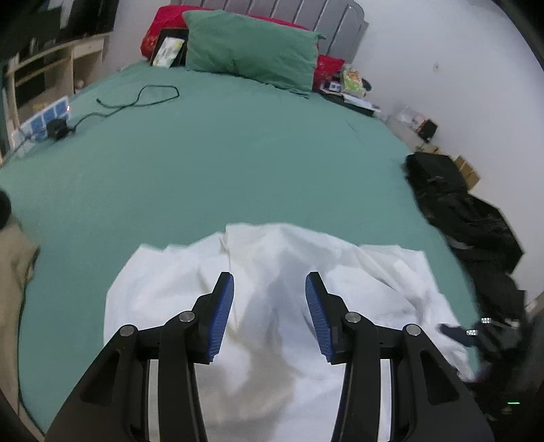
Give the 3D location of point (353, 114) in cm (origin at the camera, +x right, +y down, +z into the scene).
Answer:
(42.3, -54.8, 89.9)

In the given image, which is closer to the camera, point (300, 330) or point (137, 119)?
point (300, 330)

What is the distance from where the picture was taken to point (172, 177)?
0.27m

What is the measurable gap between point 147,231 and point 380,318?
0.942ft

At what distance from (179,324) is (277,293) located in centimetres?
13.8

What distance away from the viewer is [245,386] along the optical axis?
135mm

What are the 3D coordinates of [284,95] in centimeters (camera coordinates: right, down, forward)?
(6.0, -51.9, 74.2)

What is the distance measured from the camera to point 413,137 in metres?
1.49

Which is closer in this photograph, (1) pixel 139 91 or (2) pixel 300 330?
(2) pixel 300 330

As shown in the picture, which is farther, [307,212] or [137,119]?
[137,119]

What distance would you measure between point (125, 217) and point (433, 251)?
553 millimetres

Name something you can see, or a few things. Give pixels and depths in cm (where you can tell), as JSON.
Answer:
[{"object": "tan garment", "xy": [14, 279]}, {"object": "green bed sheet", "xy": [238, 163], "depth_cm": 33.8}]

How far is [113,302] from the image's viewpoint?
138mm

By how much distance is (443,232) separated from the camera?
16.00 inches

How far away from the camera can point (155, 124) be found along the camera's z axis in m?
0.36

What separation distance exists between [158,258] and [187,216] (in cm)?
7.5

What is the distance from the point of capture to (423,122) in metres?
1.48

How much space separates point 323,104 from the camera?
82.4 cm
